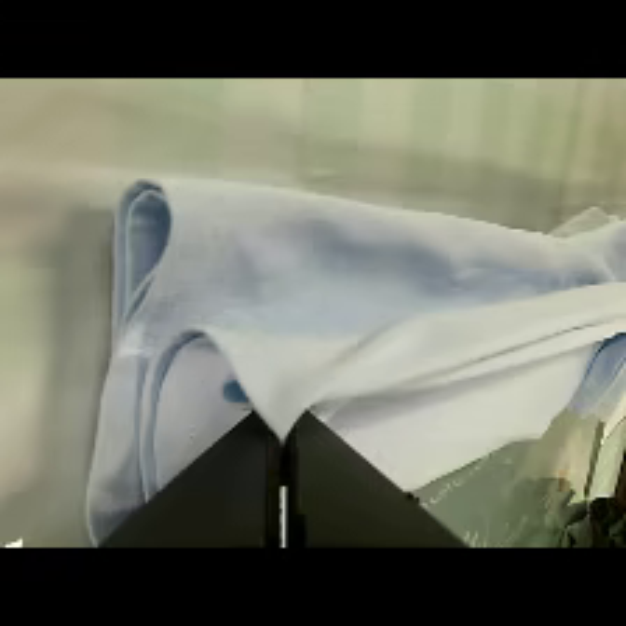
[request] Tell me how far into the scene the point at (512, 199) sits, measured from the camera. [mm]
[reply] I'd say 418 mm.
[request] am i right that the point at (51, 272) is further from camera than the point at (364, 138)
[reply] nope
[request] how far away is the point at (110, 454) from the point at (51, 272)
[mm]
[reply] Roughly 58 mm.
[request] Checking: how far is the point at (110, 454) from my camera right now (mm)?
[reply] It's about 199 mm away.
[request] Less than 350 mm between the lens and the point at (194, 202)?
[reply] yep
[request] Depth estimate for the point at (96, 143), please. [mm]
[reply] About 180 mm from the camera.
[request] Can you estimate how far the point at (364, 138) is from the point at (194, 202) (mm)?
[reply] Straight line: 105 mm.
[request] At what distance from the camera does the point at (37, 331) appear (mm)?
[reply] Roughly 176 mm from the viewpoint.
